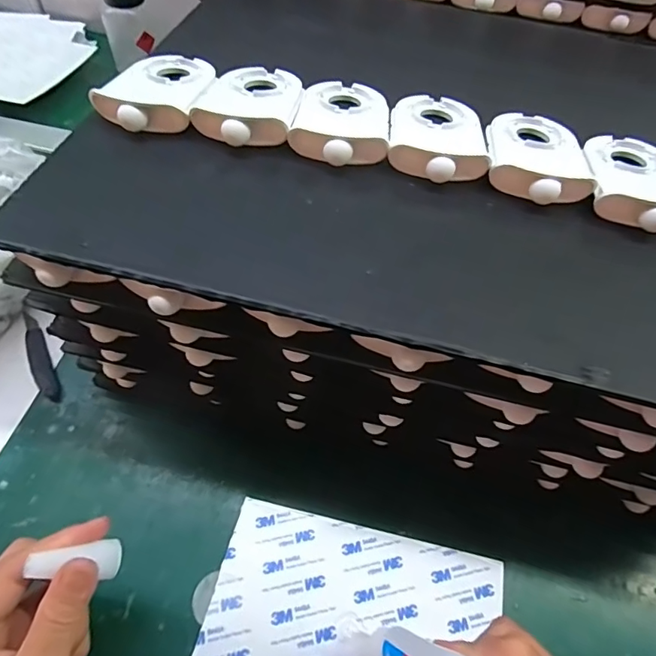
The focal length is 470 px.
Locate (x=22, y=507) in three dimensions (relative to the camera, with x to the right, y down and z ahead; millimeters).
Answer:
(-197, 115, 315)

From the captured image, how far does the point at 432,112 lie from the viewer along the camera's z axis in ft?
0.978

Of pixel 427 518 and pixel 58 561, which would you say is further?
pixel 427 518

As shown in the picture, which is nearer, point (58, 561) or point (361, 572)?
point (58, 561)

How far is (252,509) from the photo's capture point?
32.3cm

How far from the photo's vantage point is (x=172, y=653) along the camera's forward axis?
0.910 feet

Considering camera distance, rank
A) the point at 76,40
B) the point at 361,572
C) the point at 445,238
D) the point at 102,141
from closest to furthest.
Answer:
the point at 445,238, the point at 102,141, the point at 361,572, the point at 76,40

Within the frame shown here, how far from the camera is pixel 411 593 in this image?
0.995ft

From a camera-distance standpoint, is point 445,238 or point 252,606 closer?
point 445,238

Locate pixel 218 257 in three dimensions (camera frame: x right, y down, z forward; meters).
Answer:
(-0.053, -0.034, 0.228)

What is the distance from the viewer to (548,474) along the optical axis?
31.1 centimetres

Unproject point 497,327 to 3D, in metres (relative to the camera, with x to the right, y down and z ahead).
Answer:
(0.079, -0.001, 0.220)

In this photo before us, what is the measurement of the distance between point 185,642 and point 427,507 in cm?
16.7

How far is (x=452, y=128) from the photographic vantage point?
0.931 ft

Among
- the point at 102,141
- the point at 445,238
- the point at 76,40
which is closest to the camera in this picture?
the point at 445,238

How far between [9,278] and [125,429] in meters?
0.141

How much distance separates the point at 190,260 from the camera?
22.6 centimetres

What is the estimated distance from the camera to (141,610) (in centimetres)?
28.8

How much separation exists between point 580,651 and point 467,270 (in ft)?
0.804

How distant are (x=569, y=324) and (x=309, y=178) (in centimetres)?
15.8

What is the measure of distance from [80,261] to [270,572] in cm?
21.7

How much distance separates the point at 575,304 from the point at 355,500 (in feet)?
0.635

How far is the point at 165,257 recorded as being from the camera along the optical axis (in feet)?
0.745
